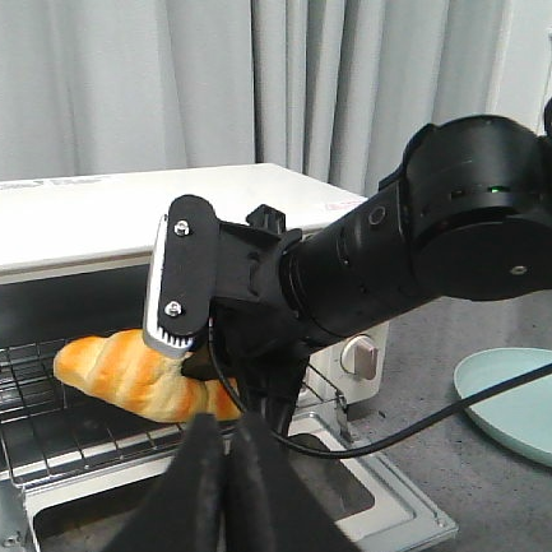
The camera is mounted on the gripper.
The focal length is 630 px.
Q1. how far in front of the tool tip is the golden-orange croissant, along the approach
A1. 27.4cm

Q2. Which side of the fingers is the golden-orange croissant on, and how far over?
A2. left: 7.1cm

